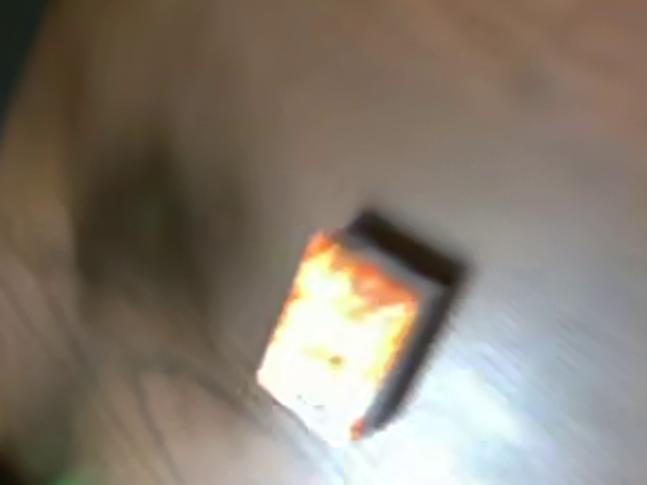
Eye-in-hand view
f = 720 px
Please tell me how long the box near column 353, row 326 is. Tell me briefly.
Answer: About 8.8cm, I think.
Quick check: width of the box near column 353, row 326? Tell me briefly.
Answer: The box near column 353, row 326: about 6.1cm.
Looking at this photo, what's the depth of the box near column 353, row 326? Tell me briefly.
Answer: Estimated at 27.2cm.
